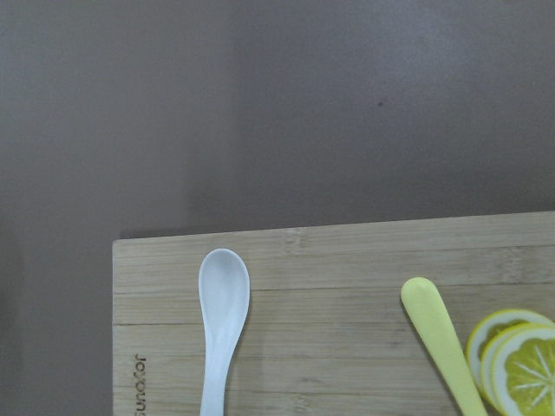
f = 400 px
Of the surface at x=101, y=28 and the surface at x=502, y=367, which has the smaller depth? the surface at x=502, y=367
Which would the camera see as farther away: the surface at x=499, y=197 or the surface at x=222, y=177? the surface at x=222, y=177
what depth is the surface at x=146, y=356 at ~29.6 cm
depth of the surface at x=208, y=74 ~32.3 cm
From where this photo was taken, how far away is the surface at x=305, y=396? ~26.6 cm
